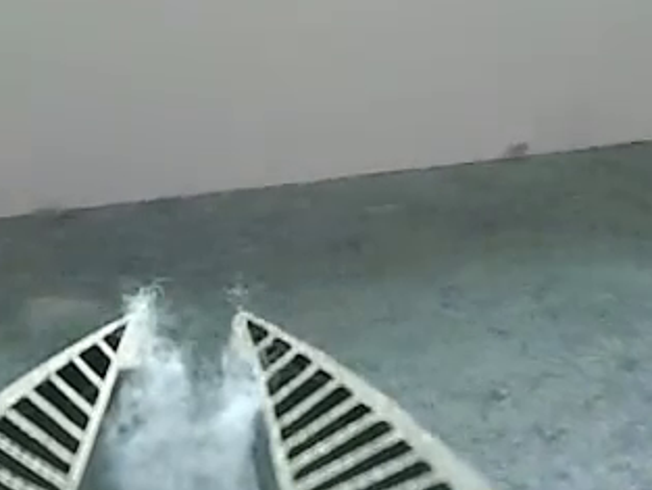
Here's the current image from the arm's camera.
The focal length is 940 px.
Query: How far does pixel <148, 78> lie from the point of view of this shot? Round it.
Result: 0.48 m
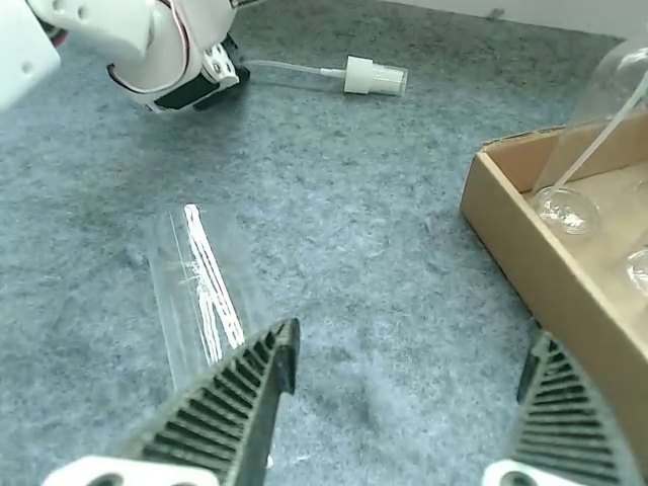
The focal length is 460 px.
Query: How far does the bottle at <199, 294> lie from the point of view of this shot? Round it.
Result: 0.21 m
